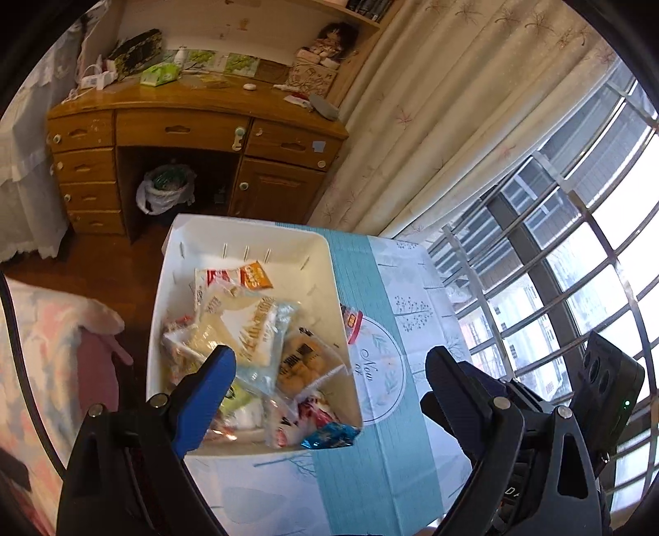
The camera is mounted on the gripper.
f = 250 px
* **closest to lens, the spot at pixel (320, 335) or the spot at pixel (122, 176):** spot at pixel (320, 335)
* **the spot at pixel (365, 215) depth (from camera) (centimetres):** 66.9
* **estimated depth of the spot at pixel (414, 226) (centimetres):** 61.2
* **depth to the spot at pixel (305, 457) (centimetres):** 29.5
